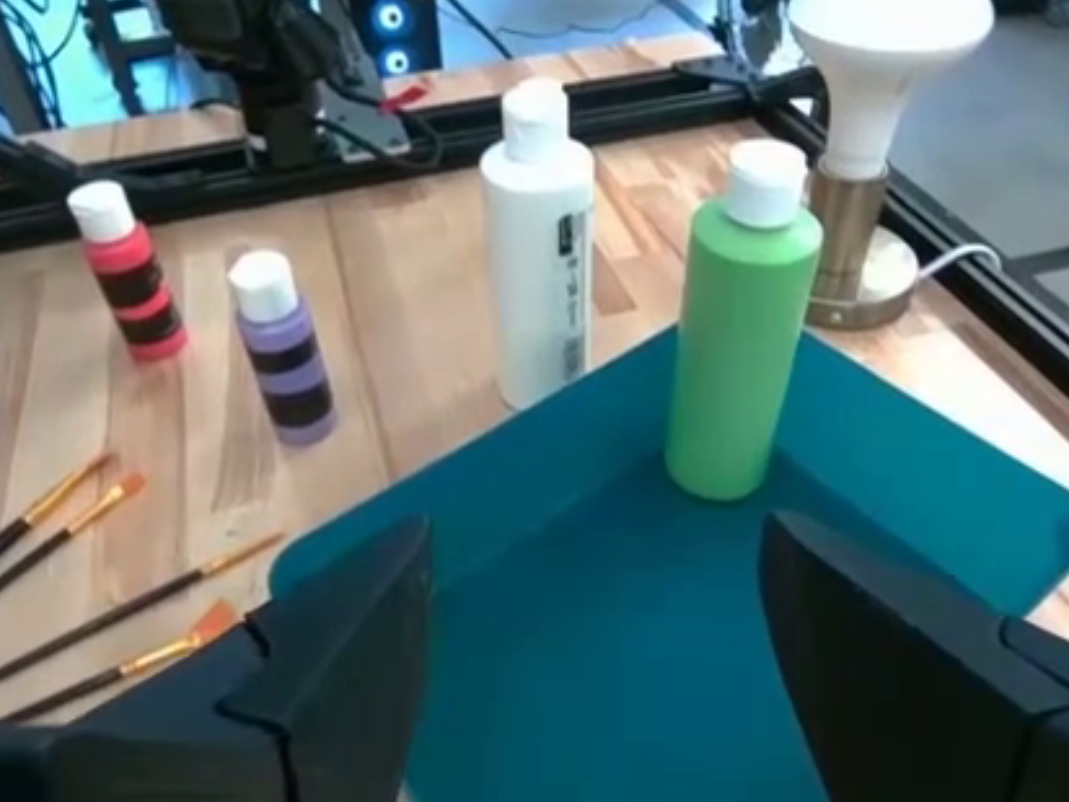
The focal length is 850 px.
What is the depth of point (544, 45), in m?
2.877
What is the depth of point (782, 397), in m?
0.366
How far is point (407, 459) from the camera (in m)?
0.423
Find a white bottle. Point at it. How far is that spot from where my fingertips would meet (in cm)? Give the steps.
Where the fingertips would meet: at (618, 554), depth ≈ 10.9 cm
White bottle: at (537, 164), depth ≈ 35.3 cm
Forward = object depth - fingertip depth = 35.3 - 10.9 = 24.4 cm
Right of the fingertips ≈ -1.0 cm
Down from the fingertips ≈ -12.2 cm
Straight-line distance = √(forward² + right² + down²) = √(24.4² + (-1.0)² + (-12.2)²) = 27.3 cm
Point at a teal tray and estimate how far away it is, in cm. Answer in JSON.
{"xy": [606, 759], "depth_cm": 31.4}
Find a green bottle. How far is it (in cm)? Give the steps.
Position in the image: (757, 234)
Edges: (682, 308), (802, 331)
Apparent size = √((802 - 682)² + (331 - 308)²) = 122 px
Physical size ≈ 4.8 cm
Depth = focal length · physical size / apparent size = 850 · 4.8 / 122 = 33.4 cm
